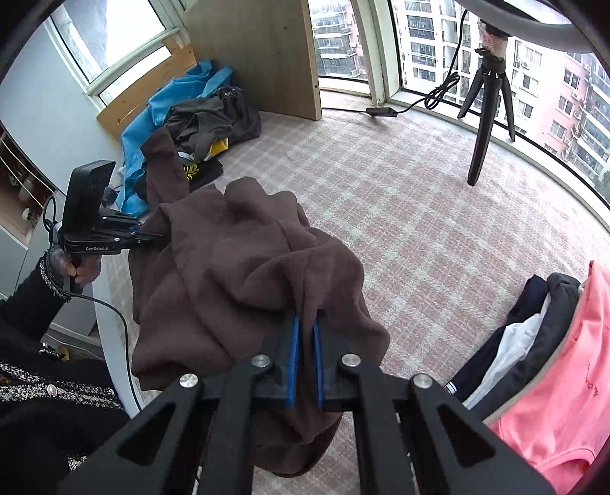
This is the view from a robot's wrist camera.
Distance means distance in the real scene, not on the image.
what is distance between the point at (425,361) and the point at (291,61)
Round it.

0.52 meters

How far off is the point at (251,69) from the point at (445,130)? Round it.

0.45 meters

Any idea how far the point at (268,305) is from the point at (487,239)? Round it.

0.28 meters

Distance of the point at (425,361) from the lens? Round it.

0.20 meters

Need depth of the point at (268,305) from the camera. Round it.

0.13 meters

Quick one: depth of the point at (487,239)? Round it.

0.23 meters

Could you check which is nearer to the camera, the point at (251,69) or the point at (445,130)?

the point at (445,130)

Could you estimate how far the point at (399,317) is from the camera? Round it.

0.23 meters

